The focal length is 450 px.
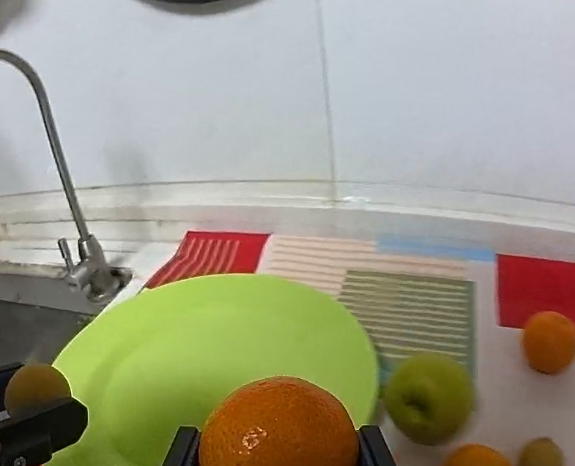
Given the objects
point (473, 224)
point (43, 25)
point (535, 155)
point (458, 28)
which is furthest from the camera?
point (43, 25)

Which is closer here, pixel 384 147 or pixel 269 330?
pixel 269 330

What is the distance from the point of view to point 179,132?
430 mm

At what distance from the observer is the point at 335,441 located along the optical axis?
0.311 feet

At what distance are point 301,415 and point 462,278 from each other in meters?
0.29

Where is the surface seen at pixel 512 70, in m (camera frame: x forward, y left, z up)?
(0.312, -0.175, 0.136)

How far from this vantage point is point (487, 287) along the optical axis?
33.5 cm

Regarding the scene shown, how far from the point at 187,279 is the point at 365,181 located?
0.18 meters

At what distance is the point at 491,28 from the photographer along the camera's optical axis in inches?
11.90

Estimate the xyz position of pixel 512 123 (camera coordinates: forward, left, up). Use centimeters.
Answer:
(33.2, -18.2, 9.6)

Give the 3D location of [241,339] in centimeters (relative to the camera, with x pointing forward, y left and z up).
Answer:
(30.9, 3.2, -7.4)

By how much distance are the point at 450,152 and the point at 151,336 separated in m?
0.28

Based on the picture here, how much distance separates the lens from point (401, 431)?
0.22 meters

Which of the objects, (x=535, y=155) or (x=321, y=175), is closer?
(x=535, y=155)

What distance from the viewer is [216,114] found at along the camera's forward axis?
16.15 inches

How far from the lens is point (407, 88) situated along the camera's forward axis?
13.72 inches

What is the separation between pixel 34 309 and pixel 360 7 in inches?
16.82

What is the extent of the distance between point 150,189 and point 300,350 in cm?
27.3

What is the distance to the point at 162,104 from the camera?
0.42 m

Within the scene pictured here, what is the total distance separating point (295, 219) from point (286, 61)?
14.6 centimetres

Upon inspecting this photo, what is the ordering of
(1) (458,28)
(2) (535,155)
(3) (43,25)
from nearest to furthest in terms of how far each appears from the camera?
(1) (458,28) → (2) (535,155) → (3) (43,25)

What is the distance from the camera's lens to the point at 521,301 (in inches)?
12.52

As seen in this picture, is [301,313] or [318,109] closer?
[301,313]
